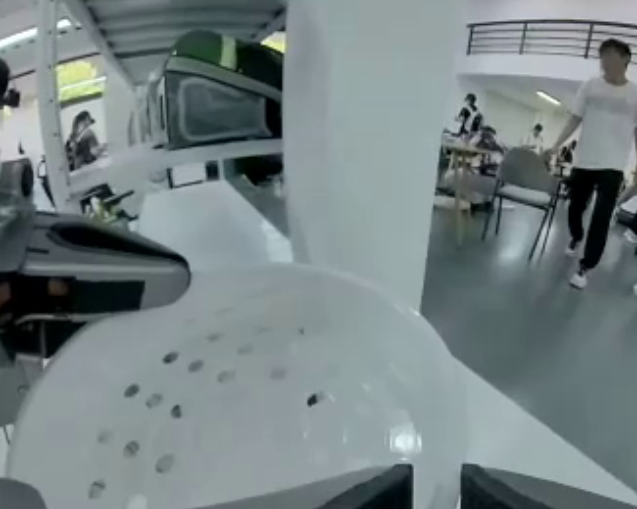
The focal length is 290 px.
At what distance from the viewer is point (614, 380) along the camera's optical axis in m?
0.790

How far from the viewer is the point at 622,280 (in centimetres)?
147.0

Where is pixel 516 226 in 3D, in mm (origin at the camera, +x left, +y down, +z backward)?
(-1898, -371, -2517)

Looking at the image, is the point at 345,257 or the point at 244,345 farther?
the point at 345,257

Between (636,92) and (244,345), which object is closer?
(244,345)

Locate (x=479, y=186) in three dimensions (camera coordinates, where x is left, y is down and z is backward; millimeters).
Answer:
(-1425, -695, -2501)

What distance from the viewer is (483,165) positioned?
2525mm

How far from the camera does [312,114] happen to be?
517 millimetres

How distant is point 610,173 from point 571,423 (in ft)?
5.483

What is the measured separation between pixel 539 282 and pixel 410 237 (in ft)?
5.241

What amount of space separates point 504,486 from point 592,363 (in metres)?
1.542

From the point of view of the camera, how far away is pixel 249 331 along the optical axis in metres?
0.187

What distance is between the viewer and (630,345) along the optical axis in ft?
3.030

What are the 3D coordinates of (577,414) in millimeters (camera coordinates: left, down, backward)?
(-975, 607, -731)

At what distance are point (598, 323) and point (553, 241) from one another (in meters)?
1.300

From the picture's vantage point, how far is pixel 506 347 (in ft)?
3.784

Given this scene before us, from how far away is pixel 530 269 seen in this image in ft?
5.794

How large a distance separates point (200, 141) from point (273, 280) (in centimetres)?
56.5

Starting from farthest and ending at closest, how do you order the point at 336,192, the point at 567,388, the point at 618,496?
the point at 567,388, the point at 336,192, the point at 618,496

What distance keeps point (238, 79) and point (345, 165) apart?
0.327 m

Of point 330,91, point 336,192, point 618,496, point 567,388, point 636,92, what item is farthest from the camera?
point 636,92

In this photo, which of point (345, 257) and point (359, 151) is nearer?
point (359, 151)

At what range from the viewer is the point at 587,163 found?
1455 millimetres
